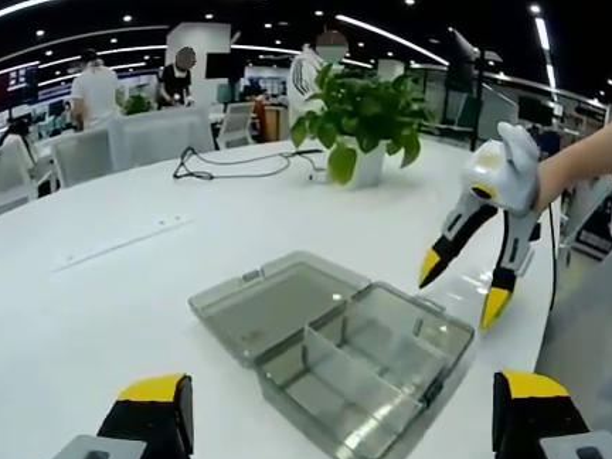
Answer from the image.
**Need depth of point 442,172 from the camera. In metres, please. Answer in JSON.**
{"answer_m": 0.978}

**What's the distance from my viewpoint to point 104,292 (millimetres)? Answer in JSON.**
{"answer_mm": 330}

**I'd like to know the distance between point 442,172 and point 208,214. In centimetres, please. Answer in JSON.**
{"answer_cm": 81.2}

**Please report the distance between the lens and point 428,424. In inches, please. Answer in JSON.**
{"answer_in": 7.5}

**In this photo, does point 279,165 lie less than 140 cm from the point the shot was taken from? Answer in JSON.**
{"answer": true}

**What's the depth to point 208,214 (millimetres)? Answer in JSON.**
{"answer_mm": 563}

